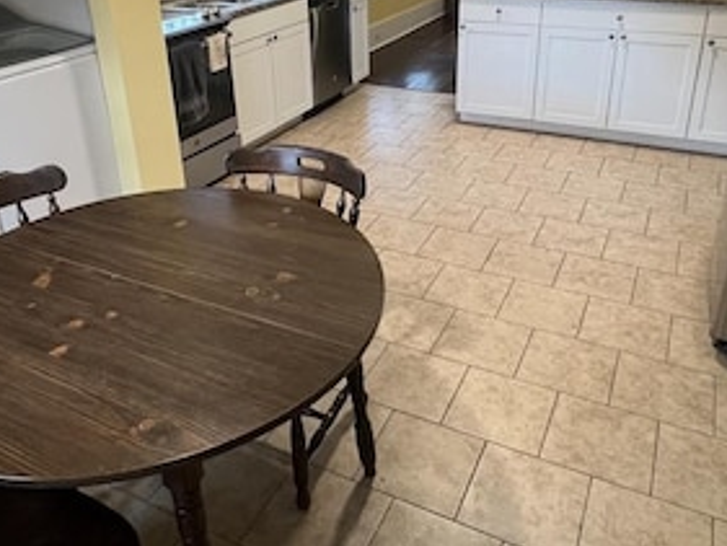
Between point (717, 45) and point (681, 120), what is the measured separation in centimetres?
44

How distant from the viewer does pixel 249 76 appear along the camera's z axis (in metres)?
3.56

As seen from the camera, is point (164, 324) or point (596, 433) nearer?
point (164, 324)

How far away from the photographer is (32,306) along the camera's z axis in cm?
133

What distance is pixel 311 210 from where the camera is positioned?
1.65 metres

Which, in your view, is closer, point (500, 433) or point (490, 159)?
point (500, 433)

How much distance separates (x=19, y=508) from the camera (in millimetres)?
1262

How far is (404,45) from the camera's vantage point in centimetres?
614

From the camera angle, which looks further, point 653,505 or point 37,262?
point 653,505

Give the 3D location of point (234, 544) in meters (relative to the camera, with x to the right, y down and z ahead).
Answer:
(-0.32, 0.64, 1.72)

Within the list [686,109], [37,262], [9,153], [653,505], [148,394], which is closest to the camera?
[148,394]

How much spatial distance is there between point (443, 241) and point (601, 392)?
39.5 inches

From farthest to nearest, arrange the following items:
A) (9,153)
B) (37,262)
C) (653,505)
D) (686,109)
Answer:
1. (686,109)
2. (9,153)
3. (653,505)
4. (37,262)

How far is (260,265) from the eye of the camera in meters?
1.43

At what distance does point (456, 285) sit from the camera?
8.58 feet

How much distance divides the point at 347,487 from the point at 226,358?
80 cm

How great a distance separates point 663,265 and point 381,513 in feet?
5.36

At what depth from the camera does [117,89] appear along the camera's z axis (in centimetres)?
247

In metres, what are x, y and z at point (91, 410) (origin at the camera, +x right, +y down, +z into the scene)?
(-0.43, 0.21, 1.09)

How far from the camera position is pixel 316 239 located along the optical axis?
151cm

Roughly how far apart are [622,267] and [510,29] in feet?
5.69

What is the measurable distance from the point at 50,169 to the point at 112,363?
0.86 m

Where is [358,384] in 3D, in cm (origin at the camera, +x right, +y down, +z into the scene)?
(-1, 26, 171)
